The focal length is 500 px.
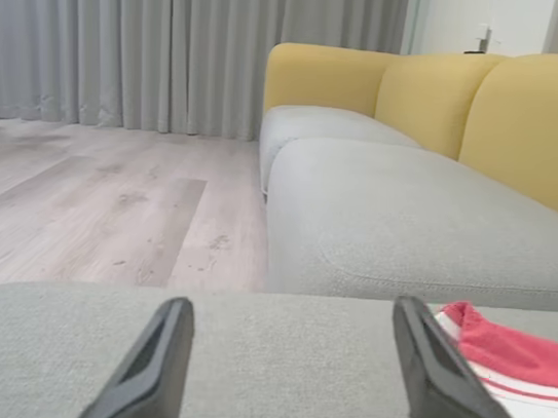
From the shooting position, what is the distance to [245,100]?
144.71 inches

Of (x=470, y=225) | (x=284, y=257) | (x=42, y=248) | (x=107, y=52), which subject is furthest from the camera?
(x=107, y=52)

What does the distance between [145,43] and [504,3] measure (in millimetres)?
2312

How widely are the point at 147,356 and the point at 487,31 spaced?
2489 mm

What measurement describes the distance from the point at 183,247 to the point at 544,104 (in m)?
1.056

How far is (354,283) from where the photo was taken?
0.617 m

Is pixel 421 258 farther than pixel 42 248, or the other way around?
pixel 42 248

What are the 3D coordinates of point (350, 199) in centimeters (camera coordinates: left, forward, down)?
(-12.2, 85.9, -1.5)

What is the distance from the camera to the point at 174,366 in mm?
86

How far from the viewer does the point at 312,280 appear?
665 millimetres

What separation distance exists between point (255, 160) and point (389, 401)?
2703 mm

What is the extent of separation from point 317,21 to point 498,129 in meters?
2.417

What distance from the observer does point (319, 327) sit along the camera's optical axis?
1.265 ft

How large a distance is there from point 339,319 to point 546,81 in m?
1.099

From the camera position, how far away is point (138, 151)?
9.559 feet

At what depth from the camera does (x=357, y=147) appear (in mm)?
1429

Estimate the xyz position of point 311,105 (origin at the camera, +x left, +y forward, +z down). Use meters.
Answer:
(-0.181, 2.839, -0.562)

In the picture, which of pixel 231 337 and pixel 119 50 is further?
pixel 119 50

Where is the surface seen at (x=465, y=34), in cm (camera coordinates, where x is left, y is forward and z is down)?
(-89.7, 250.7, -83.8)

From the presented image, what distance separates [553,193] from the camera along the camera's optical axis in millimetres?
1113

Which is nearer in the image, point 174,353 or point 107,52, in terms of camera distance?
point 174,353

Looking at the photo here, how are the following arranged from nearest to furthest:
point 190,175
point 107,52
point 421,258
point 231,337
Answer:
point 231,337, point 421,258, point 190,175, point 107,52

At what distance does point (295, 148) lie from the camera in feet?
4.769
